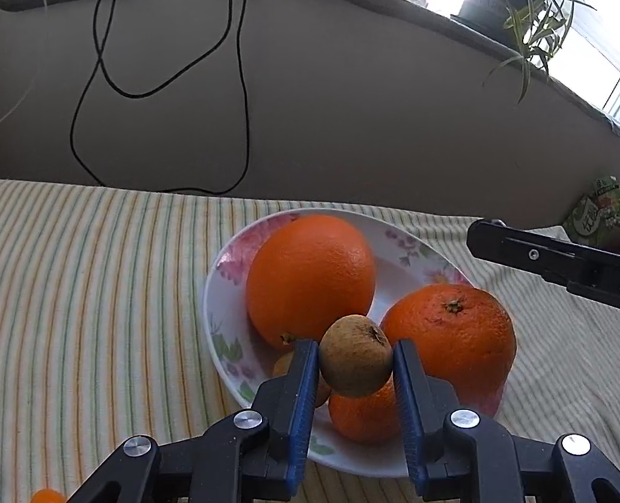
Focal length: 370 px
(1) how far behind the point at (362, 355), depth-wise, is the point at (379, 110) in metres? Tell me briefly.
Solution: Estimated 0.377 metres.
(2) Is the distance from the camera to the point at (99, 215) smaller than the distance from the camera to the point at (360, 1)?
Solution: yes
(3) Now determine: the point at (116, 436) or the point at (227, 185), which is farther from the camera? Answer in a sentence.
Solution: The point at (227, 185) is further.
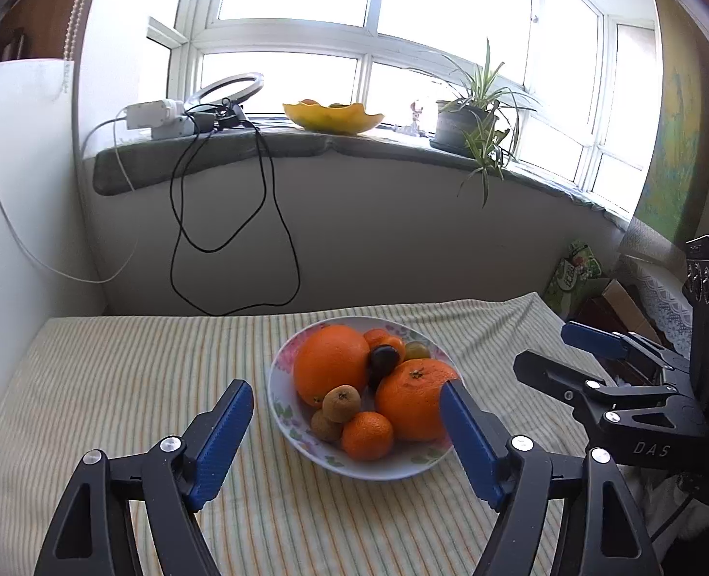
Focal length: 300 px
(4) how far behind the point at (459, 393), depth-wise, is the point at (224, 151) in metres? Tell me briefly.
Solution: Estimated 0.309 metres.
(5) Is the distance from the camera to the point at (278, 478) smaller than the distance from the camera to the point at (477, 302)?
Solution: yes
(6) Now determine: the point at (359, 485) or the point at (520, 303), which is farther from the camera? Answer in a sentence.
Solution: The point at (520, 303) is further.
